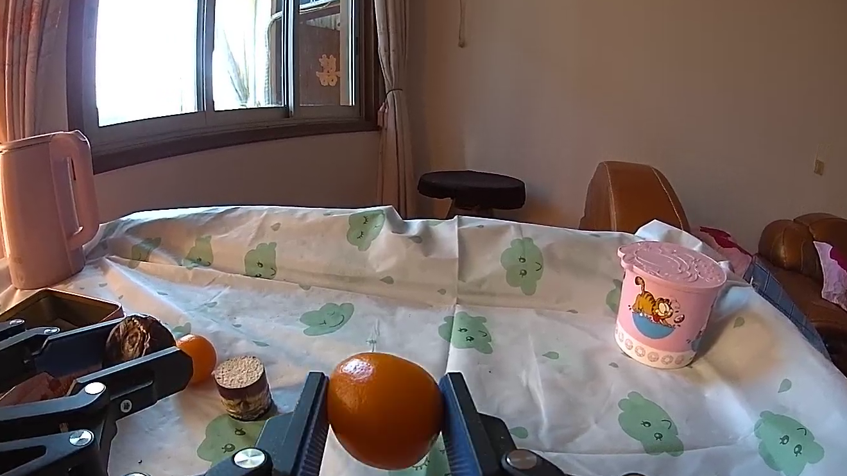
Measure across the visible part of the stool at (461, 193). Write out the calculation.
True span: about 55.9 cm
Edge pixels: (422, 195), (526, 192)
Span in pixels = sqrt((526 - 422)^2 + (195 - 192)^2) = 104 px
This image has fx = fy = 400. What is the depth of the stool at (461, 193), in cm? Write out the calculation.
Distance = focal length * true span / span in pixels = 400 * 55.9 / 104 = 215.0 cm
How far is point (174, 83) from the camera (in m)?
1.274
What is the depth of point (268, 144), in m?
1.657
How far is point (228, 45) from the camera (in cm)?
143.3
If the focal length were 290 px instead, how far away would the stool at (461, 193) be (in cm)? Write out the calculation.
Distance = focal length * true span / span in pixels = 290 * 55.9 / 104 = 155.9 cm
